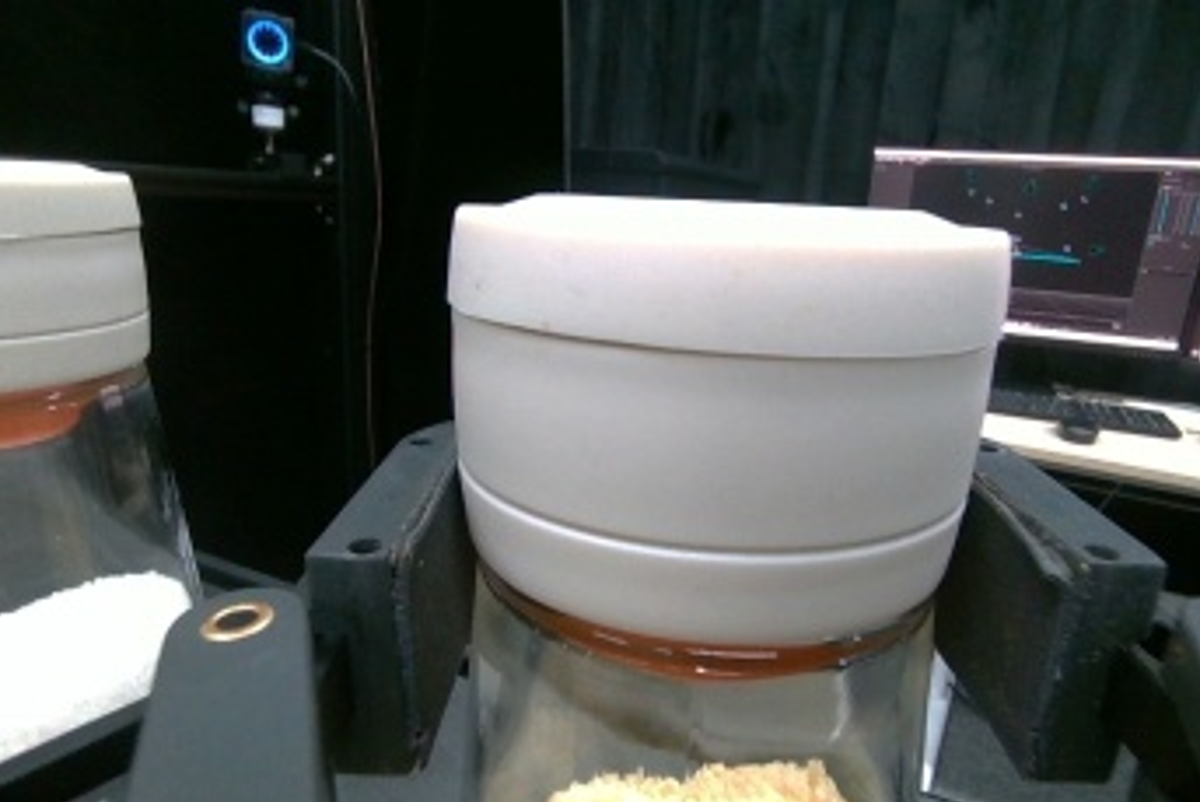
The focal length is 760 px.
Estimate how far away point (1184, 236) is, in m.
1.528
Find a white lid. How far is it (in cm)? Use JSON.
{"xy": [15, 232], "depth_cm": 11.6}
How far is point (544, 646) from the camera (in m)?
0.074
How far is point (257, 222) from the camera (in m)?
1.133
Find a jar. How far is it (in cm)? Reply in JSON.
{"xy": [43, 586], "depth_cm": 13.1}
